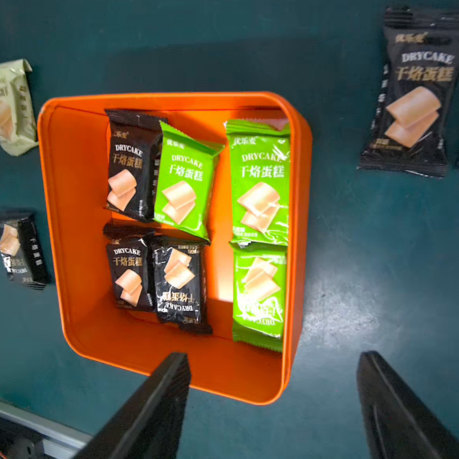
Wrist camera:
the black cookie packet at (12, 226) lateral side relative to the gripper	left
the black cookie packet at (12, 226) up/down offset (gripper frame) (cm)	down 4.0
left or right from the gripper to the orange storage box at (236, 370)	left
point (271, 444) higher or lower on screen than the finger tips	lower
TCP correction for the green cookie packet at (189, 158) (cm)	left 6.4, up 3.6
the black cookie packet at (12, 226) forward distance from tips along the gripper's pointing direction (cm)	18.3
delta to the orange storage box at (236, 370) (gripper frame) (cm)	left 2.6, down 10.2, forward 7.5
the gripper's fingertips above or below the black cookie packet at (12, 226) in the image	below
